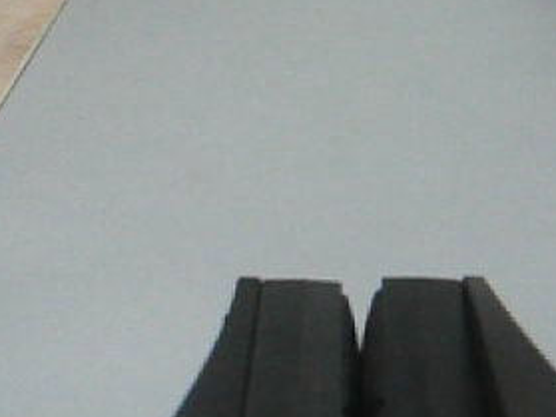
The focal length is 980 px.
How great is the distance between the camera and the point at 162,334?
4.636ft

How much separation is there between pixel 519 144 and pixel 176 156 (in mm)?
602

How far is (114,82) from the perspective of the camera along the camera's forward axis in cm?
196.6

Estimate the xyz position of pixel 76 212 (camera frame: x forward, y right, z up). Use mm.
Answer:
(1642, -322, -4)

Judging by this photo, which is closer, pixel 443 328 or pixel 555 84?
pixel 443 328

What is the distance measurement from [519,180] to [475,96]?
0.890ft

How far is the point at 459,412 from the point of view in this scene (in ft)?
0.373

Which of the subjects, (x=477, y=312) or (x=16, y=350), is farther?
(x=16, y=350)

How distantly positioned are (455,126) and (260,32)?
1.772 feet

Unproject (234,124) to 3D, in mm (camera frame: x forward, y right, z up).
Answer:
(1821, -81, 153)

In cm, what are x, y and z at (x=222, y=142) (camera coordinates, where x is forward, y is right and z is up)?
(177.6, -10.0, 11.7)

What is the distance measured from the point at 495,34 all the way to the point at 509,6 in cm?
13.7

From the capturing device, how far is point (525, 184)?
163.2 centimetres

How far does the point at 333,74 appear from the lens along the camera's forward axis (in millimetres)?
1945

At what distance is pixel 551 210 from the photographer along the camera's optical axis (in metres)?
1.572

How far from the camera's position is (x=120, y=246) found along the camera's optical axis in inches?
61.73

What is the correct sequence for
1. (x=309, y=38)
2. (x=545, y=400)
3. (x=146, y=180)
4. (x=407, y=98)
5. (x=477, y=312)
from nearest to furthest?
1. (x=545, y=400)
2. (x=477, y=312)
3. (x=146, y=180)
4. (x=407, y=98)
5. (x=309, y=38)

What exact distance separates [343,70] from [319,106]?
142 mm

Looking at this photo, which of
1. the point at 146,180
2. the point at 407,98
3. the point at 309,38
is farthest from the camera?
the point at 309,38

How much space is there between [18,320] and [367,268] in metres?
0.498

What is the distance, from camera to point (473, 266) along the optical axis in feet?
4.801

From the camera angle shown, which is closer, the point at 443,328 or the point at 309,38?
the point at 443,328

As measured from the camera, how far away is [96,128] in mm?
1832
